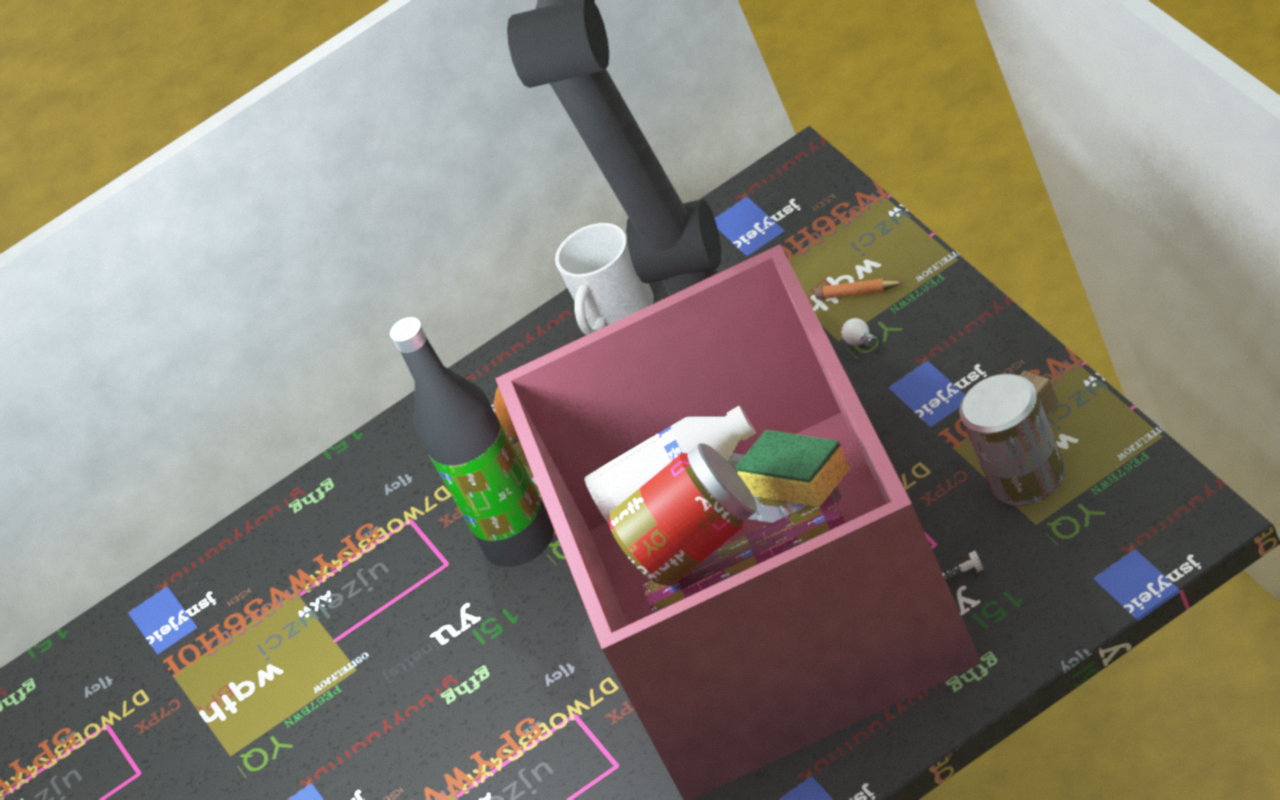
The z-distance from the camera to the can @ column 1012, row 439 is 12 feet.
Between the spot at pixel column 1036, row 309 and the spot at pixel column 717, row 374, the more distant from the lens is the spot at pixel column 1036, row 309.
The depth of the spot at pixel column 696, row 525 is 12 feet.
